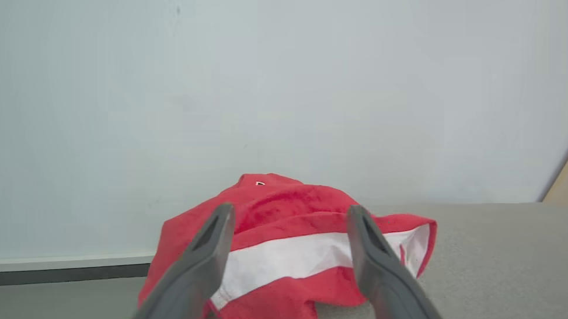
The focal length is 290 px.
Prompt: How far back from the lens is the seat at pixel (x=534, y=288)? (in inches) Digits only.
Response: 12.3

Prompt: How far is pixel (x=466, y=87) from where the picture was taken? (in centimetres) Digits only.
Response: 75.5

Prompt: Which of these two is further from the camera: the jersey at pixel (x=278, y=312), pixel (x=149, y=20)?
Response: pixel (x=149, y=20)

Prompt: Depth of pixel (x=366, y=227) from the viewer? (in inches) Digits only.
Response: 3.7

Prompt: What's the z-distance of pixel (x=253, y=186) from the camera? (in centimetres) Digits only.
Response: 31.3

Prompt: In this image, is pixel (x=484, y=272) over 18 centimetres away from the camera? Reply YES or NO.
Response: YES

